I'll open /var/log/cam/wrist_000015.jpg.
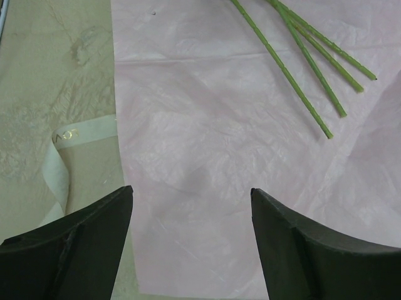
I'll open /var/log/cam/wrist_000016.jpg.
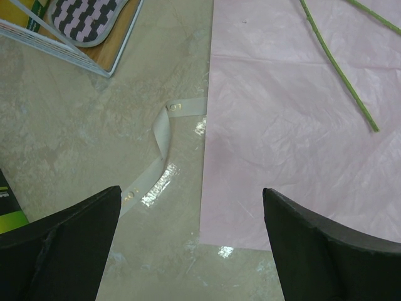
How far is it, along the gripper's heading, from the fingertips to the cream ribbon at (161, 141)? 15.2 cm
